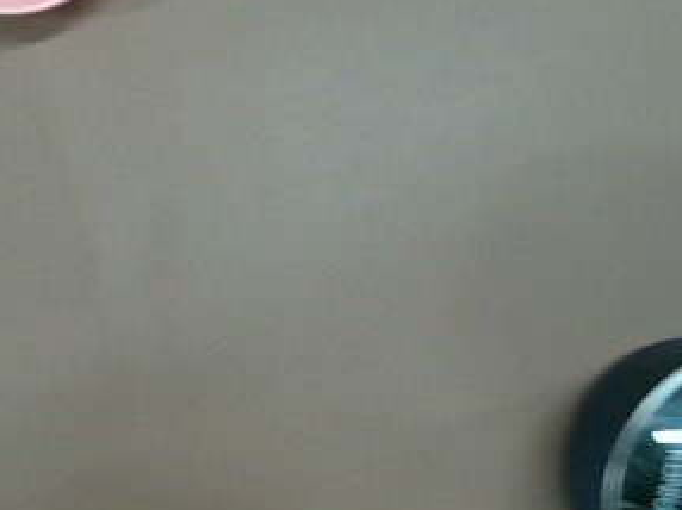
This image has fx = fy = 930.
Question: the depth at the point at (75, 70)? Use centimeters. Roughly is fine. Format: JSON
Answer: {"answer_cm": 54}

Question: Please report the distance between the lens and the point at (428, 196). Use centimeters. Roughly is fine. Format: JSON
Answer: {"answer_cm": 56}

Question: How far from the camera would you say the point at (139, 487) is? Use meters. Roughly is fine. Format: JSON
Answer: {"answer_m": 0.55}

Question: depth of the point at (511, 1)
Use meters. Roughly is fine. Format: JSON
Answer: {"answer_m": 0.57}

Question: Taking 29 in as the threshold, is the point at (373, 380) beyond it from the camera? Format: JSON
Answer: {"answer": false}

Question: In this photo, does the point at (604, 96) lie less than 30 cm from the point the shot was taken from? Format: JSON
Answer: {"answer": false}

